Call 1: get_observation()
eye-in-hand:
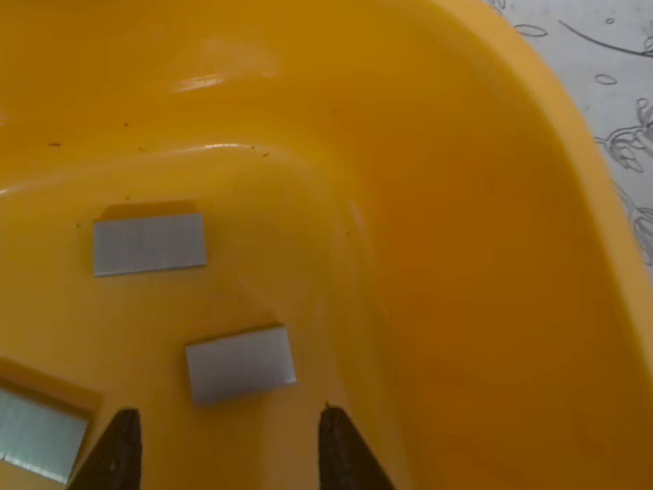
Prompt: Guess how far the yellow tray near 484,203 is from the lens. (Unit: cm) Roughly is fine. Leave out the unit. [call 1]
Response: 10

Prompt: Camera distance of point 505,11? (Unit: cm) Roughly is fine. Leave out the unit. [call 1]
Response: 16

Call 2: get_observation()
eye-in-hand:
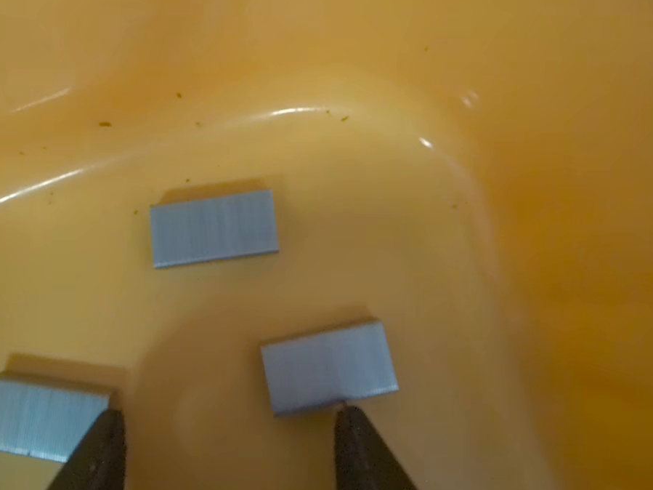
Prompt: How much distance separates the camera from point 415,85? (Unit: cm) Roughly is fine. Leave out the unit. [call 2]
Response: 10

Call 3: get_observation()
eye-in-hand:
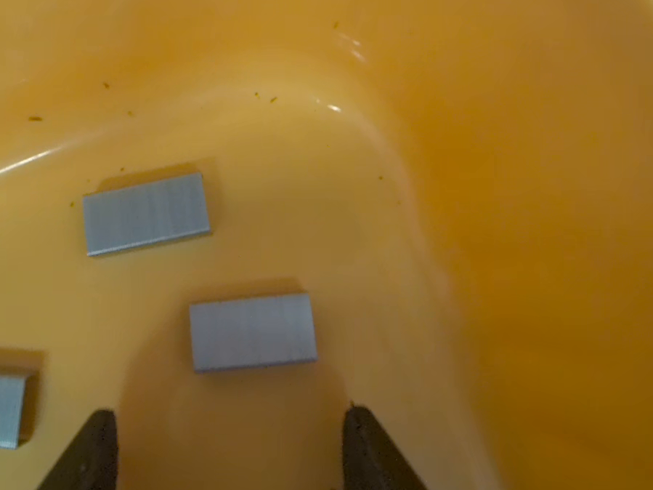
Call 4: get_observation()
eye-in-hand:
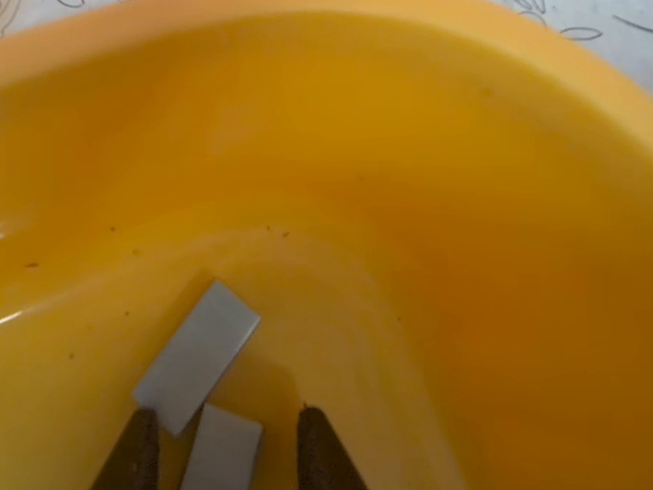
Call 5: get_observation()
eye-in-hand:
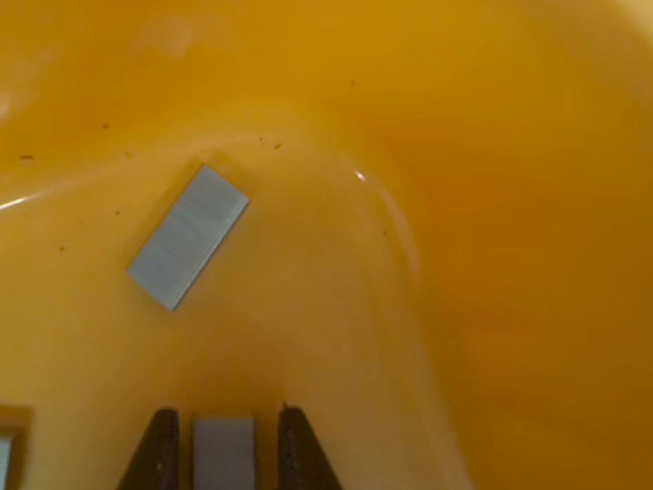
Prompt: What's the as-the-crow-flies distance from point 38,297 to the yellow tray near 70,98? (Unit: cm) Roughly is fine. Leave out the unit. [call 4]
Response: 6

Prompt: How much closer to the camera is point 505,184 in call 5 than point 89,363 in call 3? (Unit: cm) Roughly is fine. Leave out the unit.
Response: 2

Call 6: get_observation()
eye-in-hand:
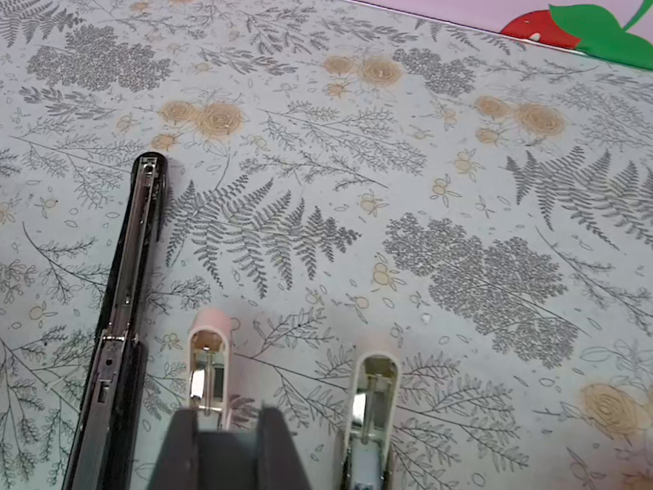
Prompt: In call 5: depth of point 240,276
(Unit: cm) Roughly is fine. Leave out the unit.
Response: 10

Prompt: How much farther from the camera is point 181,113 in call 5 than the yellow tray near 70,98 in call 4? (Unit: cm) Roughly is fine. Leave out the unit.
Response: 4

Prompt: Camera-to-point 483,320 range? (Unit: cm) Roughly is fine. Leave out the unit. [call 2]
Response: 11

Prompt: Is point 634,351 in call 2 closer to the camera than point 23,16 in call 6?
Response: Yes.

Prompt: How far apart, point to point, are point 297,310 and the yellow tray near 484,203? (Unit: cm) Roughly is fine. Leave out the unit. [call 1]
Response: 5

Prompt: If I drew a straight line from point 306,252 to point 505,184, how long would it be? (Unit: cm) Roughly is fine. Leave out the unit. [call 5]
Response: 4

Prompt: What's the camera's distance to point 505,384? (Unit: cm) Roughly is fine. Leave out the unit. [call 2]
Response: 11

